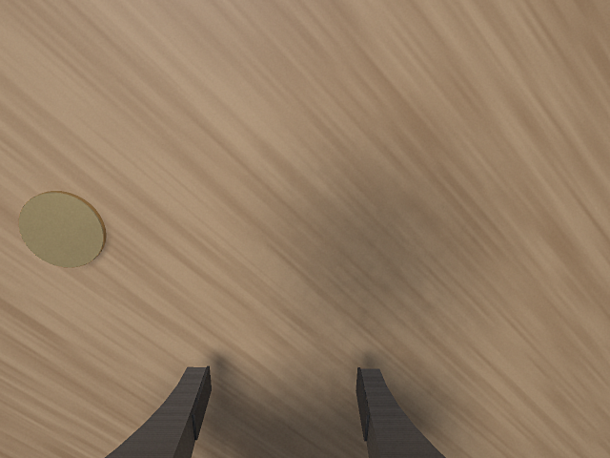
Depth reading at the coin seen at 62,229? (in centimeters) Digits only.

11.7

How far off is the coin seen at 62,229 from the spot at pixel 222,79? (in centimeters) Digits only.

6.5

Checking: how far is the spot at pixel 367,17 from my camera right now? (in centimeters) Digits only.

10.2

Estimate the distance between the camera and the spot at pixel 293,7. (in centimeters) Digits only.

10.0

